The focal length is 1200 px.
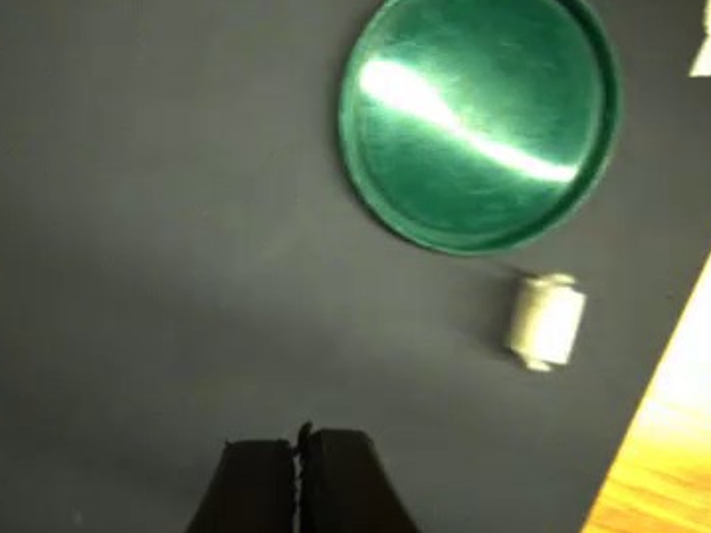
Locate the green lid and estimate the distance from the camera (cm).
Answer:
(480, 106), 32.9 cm

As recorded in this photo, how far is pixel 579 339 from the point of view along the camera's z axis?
1.125 feet

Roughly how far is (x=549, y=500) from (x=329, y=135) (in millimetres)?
123

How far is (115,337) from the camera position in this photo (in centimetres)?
32.3

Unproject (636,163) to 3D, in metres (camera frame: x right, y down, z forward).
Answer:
(0.077, -0.028, 0.340)

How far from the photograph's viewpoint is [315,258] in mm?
328

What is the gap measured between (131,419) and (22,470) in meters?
0.03

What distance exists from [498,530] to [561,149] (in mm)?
110

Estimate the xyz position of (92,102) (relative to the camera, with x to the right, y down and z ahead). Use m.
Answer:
(-0.068, -0.042, 0.310)

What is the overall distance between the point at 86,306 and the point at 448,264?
0.10 metres

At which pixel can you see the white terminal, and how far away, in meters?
(543, 319), 0.328 meters

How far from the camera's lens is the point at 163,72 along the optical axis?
1.020 feet

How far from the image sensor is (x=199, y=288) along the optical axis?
1.063ft

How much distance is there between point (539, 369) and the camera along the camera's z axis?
33.9cm

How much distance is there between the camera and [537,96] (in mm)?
332

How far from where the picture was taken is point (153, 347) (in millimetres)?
325
